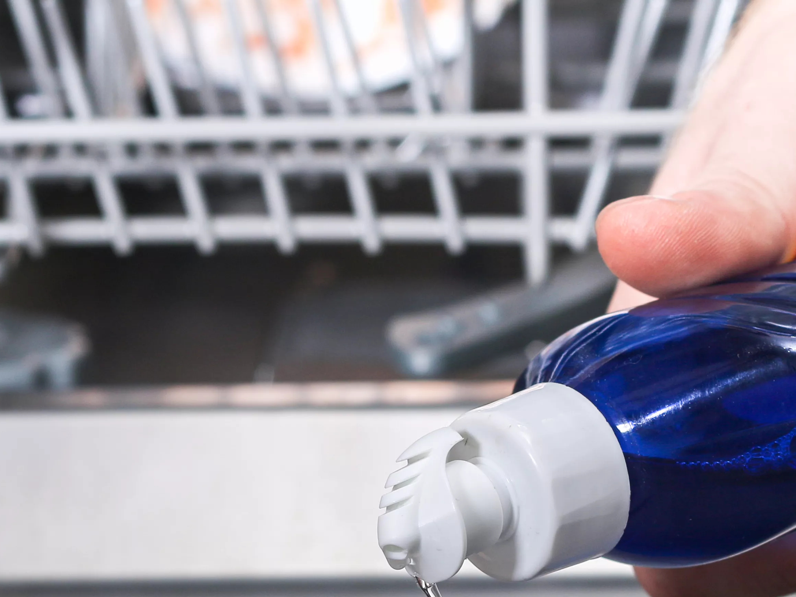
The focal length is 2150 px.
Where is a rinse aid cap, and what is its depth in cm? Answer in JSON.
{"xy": [507, 490], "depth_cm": 36.5}
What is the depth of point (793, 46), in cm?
54.4
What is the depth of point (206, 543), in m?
0.56
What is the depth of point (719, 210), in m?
0.43
